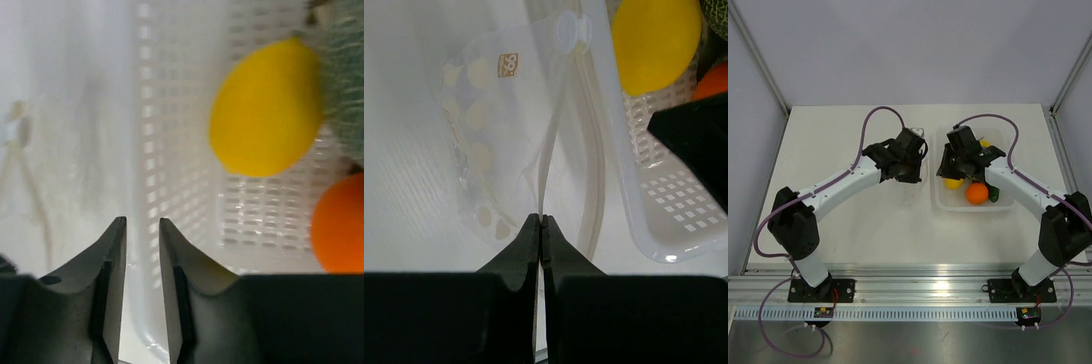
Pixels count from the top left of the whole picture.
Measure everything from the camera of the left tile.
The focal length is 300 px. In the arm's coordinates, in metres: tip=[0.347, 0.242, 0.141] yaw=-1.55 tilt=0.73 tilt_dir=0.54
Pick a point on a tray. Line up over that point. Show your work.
Tray: pixel (165, 114)
Spot straight below the gripper: (202, 174)
Error right in the image ≈ -0.033 m
Error up in the image ≈ 0.052 m
Image right, in the arm's axes = (cos(yaw), sin(yaw)) = (cos(-1.55), sin(-1.55)) = (0.021, -1.000)
Image up, in the arm's axes = (-sin(yaw), cos(yaw)) = (1.000, 0.021)
Move = error right * image right + error up * image up = -0.033 * (0.021, -1.000) + 0.052 * (1.000, 0.021) = (0.051, 0.034) m
Target = tip + move = (0.347, 0.242) + (0.051, 0.034) = (0.398, 0.276) m
Distance to move = sqrt(0.051^2 + 0.034^2) = 0.061 m
Lined up before moving (within 0.02 m)? 0.061 >= 0.02, so no
